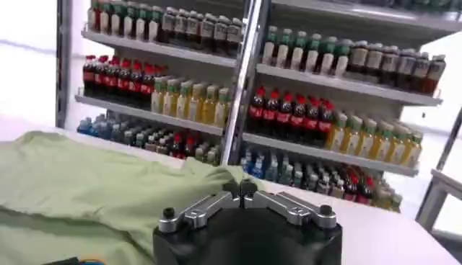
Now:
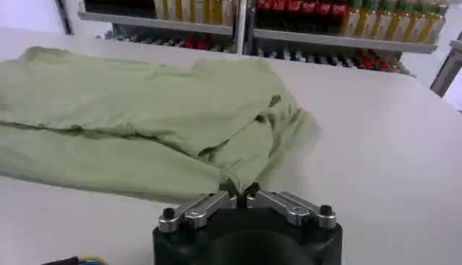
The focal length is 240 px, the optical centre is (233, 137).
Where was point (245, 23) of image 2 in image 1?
[236, 126]
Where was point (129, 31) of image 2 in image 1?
[121, 117]
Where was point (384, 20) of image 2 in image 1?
[366, 141]
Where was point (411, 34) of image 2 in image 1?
[392, 157]
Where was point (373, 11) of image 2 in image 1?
[356, 132]
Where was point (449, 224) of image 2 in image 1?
out of view
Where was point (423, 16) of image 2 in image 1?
[401, 142]
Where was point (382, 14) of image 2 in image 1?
[364, 136]
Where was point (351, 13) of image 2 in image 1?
[336, 130]
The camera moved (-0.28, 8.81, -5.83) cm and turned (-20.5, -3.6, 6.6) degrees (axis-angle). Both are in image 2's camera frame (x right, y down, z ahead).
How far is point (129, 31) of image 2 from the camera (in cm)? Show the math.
Same point in image 1: (121, 117)
Lens distortion: small
Corrected for the turn = (121, 117) rotated by (20.5, 3.6, -6.6) degrees = (123, 40)
Disparity in y = 40 - 31 = 9 px, too small to triangulate
Estimated depth ≈ 155.1 cm
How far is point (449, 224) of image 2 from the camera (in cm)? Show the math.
Same point in image 1: out of view, so can't triangulate
Estimated depth ≈ 22.7 cm
